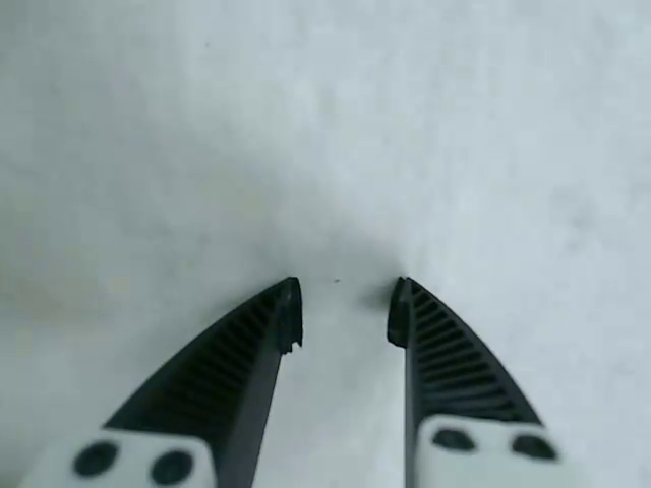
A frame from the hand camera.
From where the picture was taken, the surface at (16, 277) is about 118 mm away.
Relative to the camera, the surface at (127, 28) sits at a depth of 105 mm.
Measured point to point, the surface at (279, 203) and the surface at (254, 170) are 11 mm apart.
In the real scene, the surface at (16, 277) and the surface at (387, 51) are separated by 110 mm, point to point.
The surface at (254, 170) has a depth from the camera of 117 mm.
The surface at (186, 27) appears at a camera distance of 106 mm.
From the viewpoint of this photo, the surface at (387, 51) is 112 mm away.
